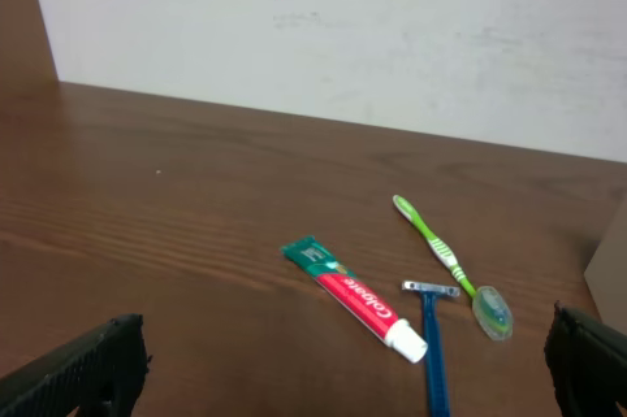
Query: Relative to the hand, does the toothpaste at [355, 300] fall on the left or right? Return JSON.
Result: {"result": "right"}
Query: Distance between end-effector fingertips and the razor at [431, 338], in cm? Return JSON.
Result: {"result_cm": 22.1}
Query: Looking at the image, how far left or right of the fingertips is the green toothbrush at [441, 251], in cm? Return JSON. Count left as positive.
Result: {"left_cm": -8.9}
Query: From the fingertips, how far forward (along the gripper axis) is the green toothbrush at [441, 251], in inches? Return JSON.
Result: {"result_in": 9.3}
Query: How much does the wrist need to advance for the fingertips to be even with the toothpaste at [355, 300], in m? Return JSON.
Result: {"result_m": 0.166}
